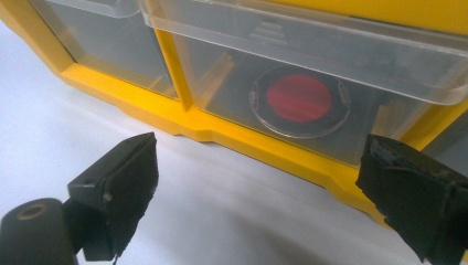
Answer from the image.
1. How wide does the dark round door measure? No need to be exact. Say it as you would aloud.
Dark round door not visible.
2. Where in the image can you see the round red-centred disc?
column 298, row 98
